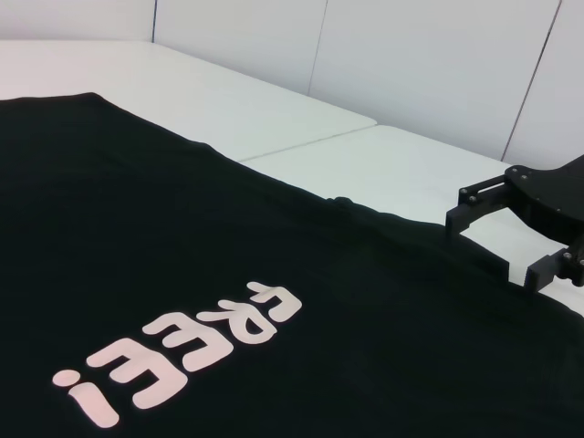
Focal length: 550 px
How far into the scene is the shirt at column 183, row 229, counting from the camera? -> Approx. 45.9 cm
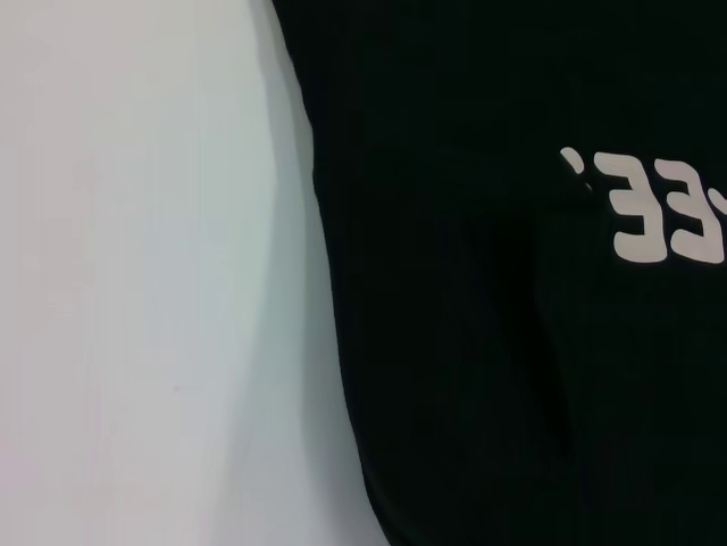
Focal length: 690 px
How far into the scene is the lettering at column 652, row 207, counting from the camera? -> Approx. 31.9 cm
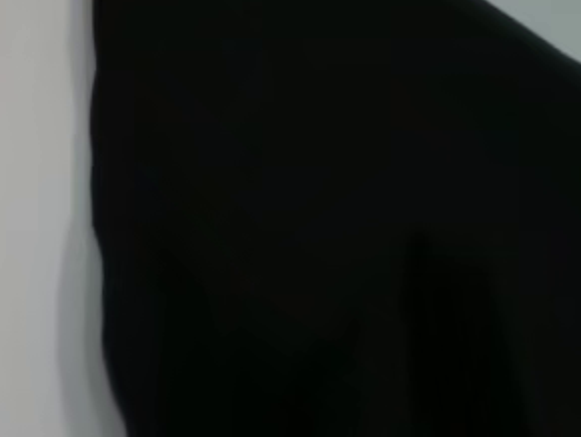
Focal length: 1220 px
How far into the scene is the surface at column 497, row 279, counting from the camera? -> Approx. 36.8 cm
